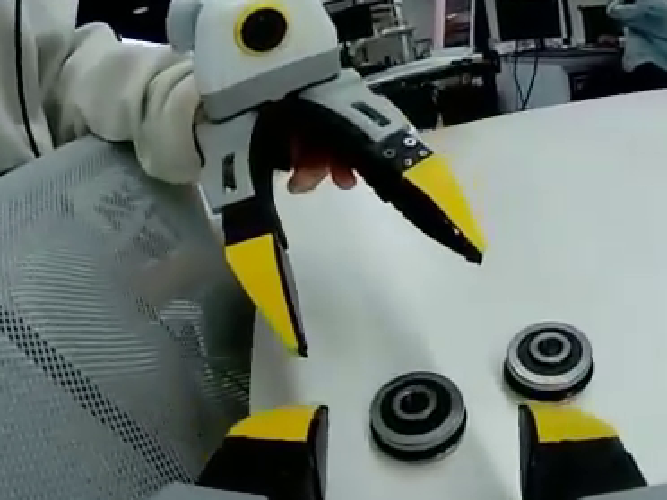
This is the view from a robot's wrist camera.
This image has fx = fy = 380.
<question>Estimate the real-world distance between the surface at (485, 144) and the surface at (158, 366). Measure in cm. Format: JSON</question>
<answer>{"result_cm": 47.8}</answer>
<question>The surface at (212, 126) — depth in cm? Format: JSON</question>
<answer>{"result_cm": 18.9}</answer>
<question>For the log: distance between the surface at (309, 375) and the surface at (212, 126) in cm? Format: JSON</question>
<answer>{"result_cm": 14.7}</answer>
<question>Let me know the depth of the surface at (101, 162). Measure in cm. Format: JSON</question>
<answer>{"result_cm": 25.7}</answer>
<question>Looking at this photo, would you say the surface at (309, 375) is nearer to the camera than the surface at (597, 95)? Format: JSON</question>
<answer>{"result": true}</answer>
<question>How far is the surface at (597, 95) from the surface at (424, 346) in cm? Format: JSON</question>
<answer>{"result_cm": 219.2}</answer>
<question>Out of the surface at (485, 144) and the surface at (424, 346), which is closer in? Format: JSON</question>
<answer>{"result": "surface at (424, 346)"}</answer>
<question>Tell me how far into the scene the surface at (158, 366) sits, measured from the camera. Measure in cm. Format: JSON</question>
<answer>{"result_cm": 20.6}</answer>
